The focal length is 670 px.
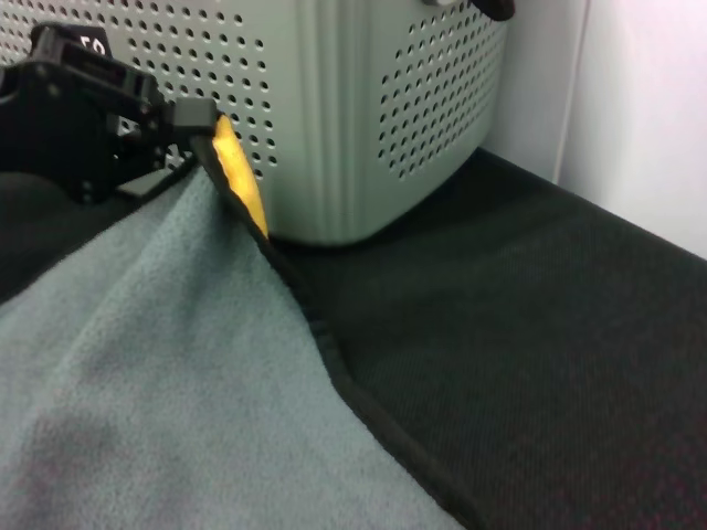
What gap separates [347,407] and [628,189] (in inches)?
11.38

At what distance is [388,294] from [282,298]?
0.06m

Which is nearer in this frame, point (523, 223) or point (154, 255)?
point (154, 255)

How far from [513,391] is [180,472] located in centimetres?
14.0

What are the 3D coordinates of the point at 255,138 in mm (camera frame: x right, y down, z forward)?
(-55, -68, 351)

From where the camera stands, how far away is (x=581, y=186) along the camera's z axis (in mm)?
495

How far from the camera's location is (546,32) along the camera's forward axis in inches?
18.52

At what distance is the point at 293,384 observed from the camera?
28.8 cm

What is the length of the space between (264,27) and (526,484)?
22.5 cm

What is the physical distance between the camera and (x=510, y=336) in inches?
12.63

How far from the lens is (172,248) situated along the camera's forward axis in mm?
312

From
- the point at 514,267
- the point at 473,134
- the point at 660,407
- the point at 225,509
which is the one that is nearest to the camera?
the point at 225,509

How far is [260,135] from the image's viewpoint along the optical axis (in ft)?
1.13

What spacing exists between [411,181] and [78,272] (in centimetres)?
18.6

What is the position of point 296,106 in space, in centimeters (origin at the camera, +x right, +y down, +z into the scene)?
(-3.1, -7.8, 32.5)

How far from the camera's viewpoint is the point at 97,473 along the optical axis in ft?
0.81

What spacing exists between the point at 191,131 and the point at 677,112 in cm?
29.6

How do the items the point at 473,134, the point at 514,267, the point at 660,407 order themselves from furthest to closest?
the point at 473,134, the point at 514,267, the point at 660,407

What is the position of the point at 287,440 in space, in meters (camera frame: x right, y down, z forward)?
(-0.029, 0.068, 0.263)

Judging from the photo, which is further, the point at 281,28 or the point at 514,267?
the point at 514,267

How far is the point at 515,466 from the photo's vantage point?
0.837 ft

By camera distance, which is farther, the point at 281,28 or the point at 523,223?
the point at 523,223

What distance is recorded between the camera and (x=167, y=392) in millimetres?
278
